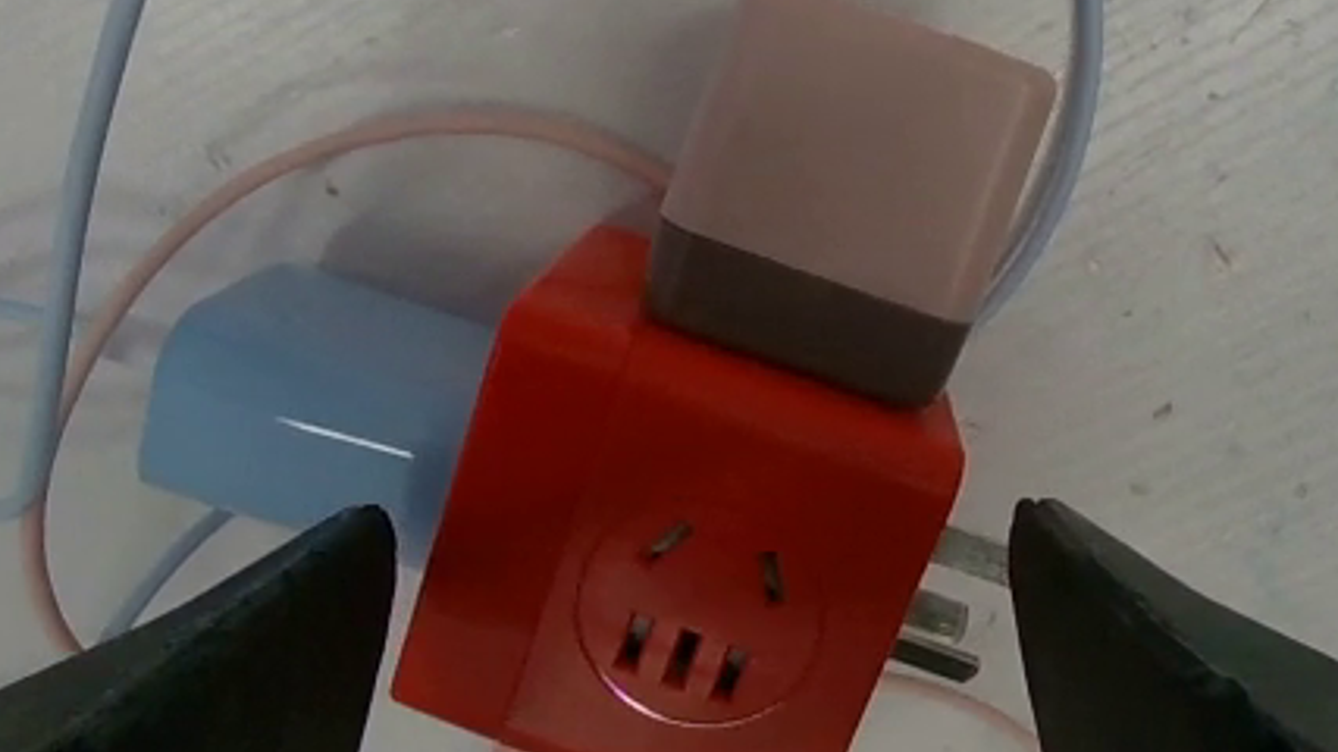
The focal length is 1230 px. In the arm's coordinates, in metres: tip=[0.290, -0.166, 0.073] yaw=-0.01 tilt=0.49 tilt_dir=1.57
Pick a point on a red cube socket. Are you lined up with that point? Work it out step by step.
Red cube socket: pixel (684, 543)
Spot straight below the gripper: (704, 512)
Gap right in the picture ≈ -0.003 m
Gap up in the picture ≈ -0.003 m
Picture right, in the arm's axes = (cos(yaw), sin(yaw)) = (cos(-0.01), sin(-0.01)) = (1.000, -0.010)
Picture up, in the arm's axes = (-sin(yaw), cos(yaw)) = (0.010, 1.000)
Move = gap right × picture right + gap up × picture up = -0.003 × (1.000, -0.010) + (-0.003) × (0.010, 1.000) = (-0.003, -0.003) m
Goal = tip + move = (0.290, -0.166) + (-0.003, -0.003) = (0.287, -0.169) m
Distance to move = √((-0.003)² + (-0.003)²) = 0.004 m
Lined up (within 0.02 m)? 0.004 < 0.02, so yes
